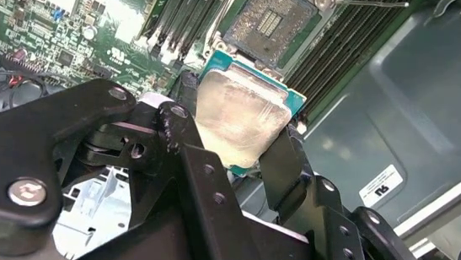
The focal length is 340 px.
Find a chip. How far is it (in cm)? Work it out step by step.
Location: (276, 14)
Edges: (244, 6), (292, 38)
Size in the image = √((292 − 244)² + (38 − 6)²) = 58 px
True size ≈ 4.6 cm
Distance = focal length × true size / size in the image = 340 × 4.6 / 58 = 27.0 cm
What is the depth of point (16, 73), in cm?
28.4
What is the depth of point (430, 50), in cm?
23.3
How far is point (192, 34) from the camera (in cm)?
26.9
